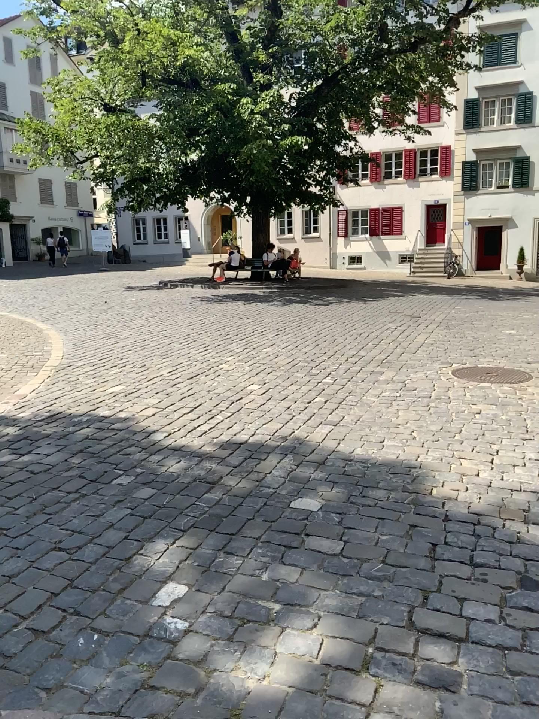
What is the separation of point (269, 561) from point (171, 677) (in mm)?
804

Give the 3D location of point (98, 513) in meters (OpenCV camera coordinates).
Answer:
(-0.94, 0.86, 3.27)

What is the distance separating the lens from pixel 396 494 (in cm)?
346

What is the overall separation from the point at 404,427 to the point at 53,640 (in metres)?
3.00

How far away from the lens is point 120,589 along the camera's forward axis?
8.46ft

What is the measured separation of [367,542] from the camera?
2926mm

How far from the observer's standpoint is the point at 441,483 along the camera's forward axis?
361 centimetres

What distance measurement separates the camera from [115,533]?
3057 millimetres

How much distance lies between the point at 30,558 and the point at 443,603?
6.17ft

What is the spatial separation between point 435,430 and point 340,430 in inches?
28.0

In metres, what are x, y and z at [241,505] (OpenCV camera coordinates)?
(-0.16, 0.83, 3.36)

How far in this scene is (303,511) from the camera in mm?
3275

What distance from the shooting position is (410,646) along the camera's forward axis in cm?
219

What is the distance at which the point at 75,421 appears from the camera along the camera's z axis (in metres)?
4.90

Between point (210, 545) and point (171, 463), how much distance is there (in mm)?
1149

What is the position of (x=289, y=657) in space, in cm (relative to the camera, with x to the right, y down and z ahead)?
(7, 107, 214)

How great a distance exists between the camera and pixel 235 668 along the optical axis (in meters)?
2.08
